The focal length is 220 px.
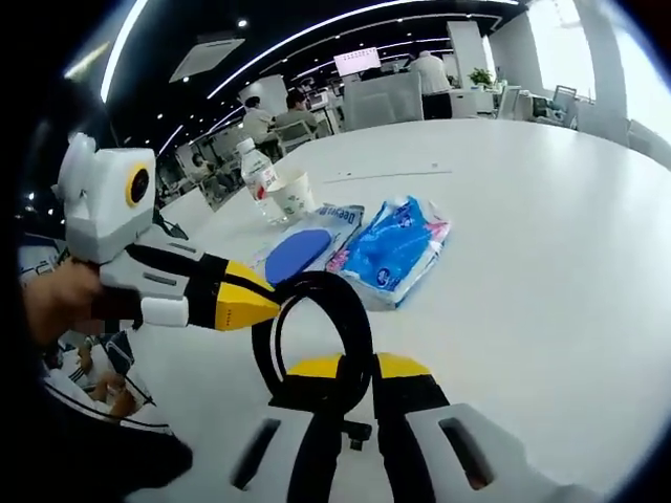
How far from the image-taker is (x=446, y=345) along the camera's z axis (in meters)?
0.18

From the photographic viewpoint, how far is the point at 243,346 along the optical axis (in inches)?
9.16

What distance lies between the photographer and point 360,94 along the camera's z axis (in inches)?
38.54

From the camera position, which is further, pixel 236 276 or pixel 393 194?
pixel 393 194

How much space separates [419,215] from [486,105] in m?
3.11

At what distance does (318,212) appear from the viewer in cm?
37.8

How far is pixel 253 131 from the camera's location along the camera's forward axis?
2.97 m

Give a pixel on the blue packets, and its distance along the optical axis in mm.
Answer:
(394,250), 246 mm

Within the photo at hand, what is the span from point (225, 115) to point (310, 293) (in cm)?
601.6

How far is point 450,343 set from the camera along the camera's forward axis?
17.6 cm

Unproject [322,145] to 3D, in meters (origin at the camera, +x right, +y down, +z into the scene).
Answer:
(-0.142, -0.491, 0.890)

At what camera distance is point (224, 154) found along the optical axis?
165.27 inches

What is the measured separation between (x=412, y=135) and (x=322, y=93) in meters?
3.31

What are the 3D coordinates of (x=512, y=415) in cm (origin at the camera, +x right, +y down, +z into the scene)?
(12.6, 12.7, 10.8)

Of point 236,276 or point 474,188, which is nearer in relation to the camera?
point 236,276

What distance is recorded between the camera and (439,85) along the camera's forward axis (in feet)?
6.13

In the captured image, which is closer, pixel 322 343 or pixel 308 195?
pixel 322 343

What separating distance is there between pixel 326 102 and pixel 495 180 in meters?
3.63
